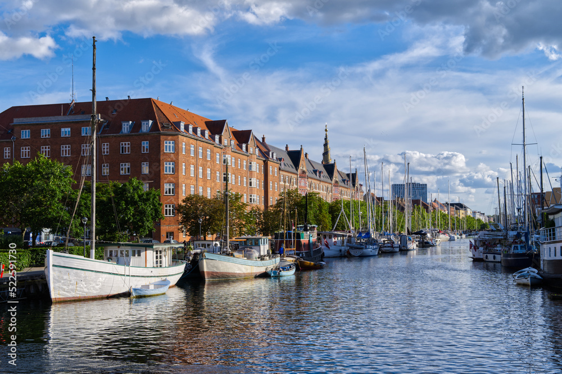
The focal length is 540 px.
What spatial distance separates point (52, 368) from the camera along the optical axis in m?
21.0

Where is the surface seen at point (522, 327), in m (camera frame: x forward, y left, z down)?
(29.81, -13.32, 7.74)

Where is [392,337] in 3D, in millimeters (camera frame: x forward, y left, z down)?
(27234, -5622, 7605)

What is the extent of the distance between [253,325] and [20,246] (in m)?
33.3

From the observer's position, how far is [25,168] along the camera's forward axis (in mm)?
59094

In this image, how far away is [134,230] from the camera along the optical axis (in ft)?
220

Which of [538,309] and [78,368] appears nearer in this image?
[78,368]

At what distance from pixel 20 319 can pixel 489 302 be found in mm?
31255

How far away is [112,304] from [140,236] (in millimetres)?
32462

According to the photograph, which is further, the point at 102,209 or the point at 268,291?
the point at 102,209

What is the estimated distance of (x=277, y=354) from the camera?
23891 millimetres

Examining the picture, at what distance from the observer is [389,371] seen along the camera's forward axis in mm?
21094

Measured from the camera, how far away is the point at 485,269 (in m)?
69.8

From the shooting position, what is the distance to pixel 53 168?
195ft

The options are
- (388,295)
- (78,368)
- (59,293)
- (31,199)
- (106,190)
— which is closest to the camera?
(78,368)

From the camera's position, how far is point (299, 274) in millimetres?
64500

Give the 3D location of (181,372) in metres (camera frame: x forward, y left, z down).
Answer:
(20.86, 3.85, 7.15)

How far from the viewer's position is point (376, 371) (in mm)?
21125

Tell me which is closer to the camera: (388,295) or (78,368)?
(78,368)

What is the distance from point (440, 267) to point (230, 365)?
58.6m

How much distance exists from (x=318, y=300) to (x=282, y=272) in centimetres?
2002

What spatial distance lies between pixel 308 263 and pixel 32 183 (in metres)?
34.7

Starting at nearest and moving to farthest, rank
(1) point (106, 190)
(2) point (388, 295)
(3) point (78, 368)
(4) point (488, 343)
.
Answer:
(3) point (78, 368) < (4) point (488, 343) < (2) point (388, 295) < (1) point (106, 190)
